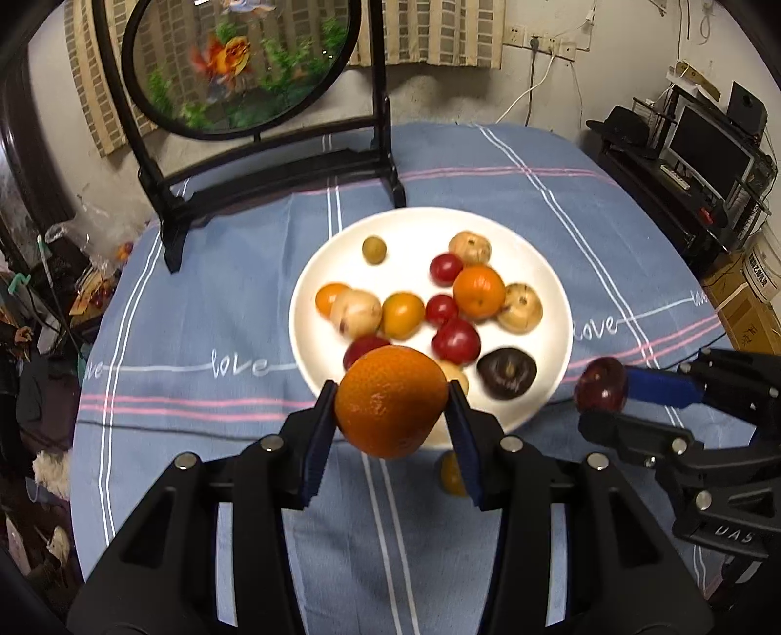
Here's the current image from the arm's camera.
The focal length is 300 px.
Question: would the orange at 391,395 be more than 20 mm across
True or false?
Answer: True

Question: Of the orange at 391,395 and the blue cloth, which lies nearer to the camera?
Answer: The orange

Question: Depth of the white plate from the viewer, in millimeters?
Answer: 326 mm

